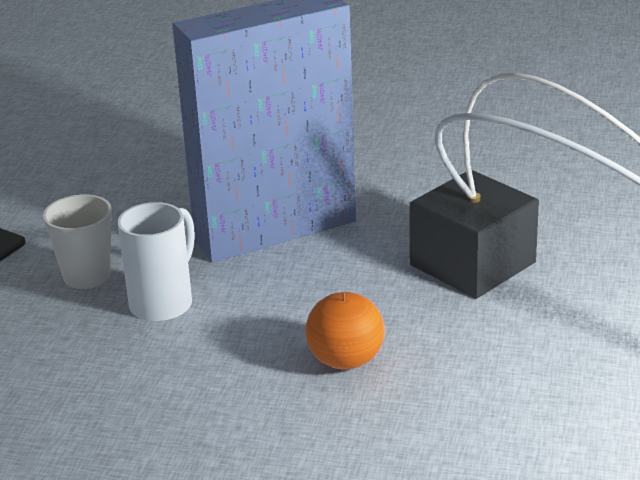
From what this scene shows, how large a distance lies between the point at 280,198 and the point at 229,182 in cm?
7.2

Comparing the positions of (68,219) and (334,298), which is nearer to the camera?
(334,298)

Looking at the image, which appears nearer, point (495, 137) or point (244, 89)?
point (244, 89)

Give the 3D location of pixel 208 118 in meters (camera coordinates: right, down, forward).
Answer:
(-0.122, -0.133, 1.563)

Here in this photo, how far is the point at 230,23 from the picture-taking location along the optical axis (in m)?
1.544

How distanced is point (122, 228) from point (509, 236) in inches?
16.60

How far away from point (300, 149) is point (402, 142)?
11.23 inches

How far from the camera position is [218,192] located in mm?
1615

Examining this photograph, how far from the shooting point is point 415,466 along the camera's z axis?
1.344 m

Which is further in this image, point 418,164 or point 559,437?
point 418,164

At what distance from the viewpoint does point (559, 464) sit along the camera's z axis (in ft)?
4.392

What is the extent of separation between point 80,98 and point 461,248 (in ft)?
2.375

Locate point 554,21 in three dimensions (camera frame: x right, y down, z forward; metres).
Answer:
(0.361, -0.337, 2.202)

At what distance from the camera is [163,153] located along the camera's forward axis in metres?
1.889

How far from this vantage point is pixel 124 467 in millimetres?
1360

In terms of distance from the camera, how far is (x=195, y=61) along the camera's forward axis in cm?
152.3

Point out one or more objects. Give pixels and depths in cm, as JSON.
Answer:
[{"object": "mug", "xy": [157, 259], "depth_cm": 152.2}]

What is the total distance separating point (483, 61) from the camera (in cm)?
209.0
